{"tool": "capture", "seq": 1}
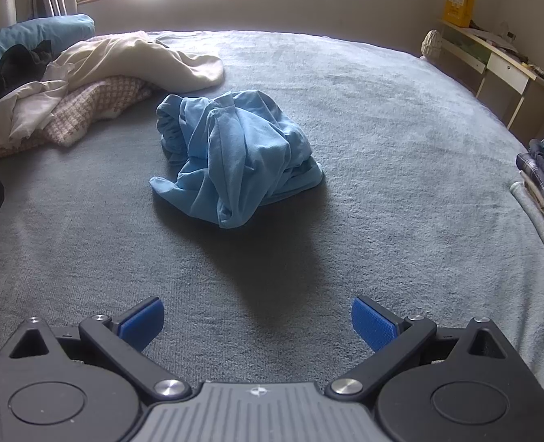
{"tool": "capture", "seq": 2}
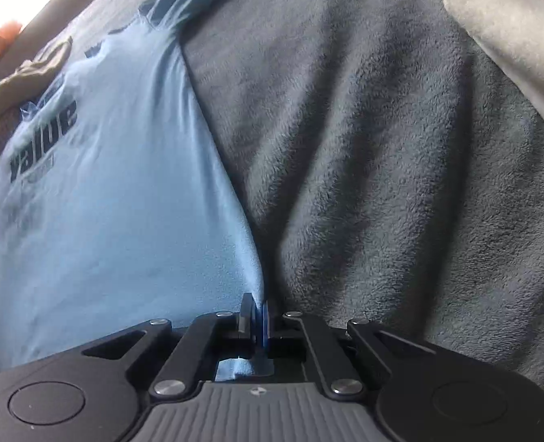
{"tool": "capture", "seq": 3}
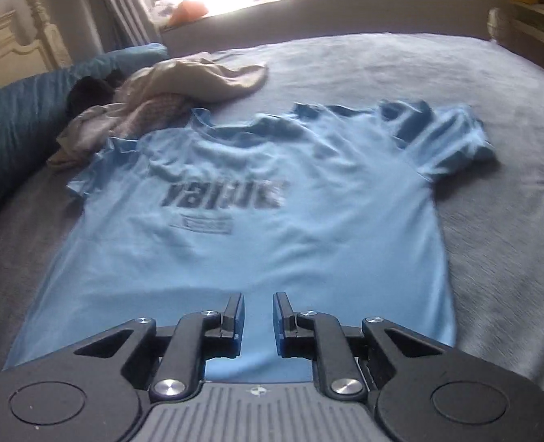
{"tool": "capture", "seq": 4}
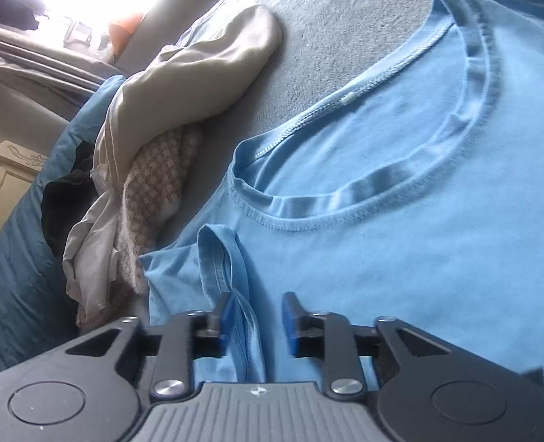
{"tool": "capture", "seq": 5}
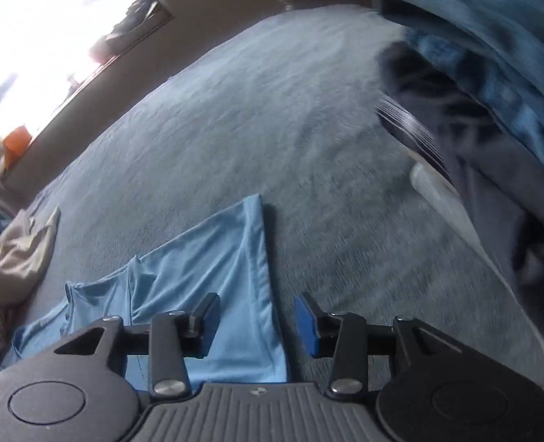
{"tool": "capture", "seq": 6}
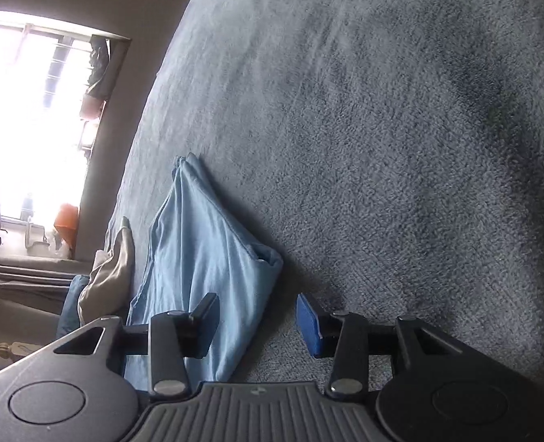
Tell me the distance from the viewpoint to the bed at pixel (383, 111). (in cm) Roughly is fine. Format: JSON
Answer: {"result_cm": 14}
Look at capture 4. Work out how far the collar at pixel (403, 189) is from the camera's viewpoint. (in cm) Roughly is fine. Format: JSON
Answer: {"result_cm": 14}
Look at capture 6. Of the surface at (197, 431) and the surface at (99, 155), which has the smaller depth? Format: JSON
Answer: {"result": "surface at (197, 431)"}
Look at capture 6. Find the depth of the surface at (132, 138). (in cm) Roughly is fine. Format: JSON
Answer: {"result_cm": 152}
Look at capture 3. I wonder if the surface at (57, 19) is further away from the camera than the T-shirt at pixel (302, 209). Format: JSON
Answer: {"result": true}
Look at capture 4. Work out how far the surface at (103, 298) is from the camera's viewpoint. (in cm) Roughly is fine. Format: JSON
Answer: {"result_cm": 34}
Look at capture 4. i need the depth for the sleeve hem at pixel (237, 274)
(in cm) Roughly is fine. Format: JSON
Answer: {"result_cm": 19}
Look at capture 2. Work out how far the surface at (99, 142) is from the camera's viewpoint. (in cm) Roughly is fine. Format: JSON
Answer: {"result_cm": 29}
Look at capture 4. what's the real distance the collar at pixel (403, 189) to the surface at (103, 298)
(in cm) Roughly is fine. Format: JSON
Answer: {"result_cm": 36}
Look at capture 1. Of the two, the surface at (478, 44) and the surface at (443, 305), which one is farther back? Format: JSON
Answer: {"result": "surface at (478, 44)"}
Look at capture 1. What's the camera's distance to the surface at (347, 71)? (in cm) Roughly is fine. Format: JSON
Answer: {"result_cm": 70}
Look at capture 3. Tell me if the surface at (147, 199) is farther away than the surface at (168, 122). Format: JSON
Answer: {"result": false}
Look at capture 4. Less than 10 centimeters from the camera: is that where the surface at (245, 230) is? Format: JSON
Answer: {"result": false}
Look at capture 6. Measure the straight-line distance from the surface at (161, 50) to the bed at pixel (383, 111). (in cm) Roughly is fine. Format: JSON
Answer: {"result_cm": 159}
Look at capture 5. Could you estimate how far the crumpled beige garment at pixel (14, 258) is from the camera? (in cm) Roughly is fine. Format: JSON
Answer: {"result_cm": 48}
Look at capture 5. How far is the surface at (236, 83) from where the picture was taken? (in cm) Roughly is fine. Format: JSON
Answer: {"result_cm": 51}
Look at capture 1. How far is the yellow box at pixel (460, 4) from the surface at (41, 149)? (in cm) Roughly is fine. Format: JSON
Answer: {"result_cm": 195}
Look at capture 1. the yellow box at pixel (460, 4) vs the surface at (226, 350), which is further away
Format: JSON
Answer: {"result": "yellow box at pixel (460, 4)"}
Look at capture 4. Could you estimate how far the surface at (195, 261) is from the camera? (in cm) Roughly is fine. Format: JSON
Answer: {"result_cm": 24}
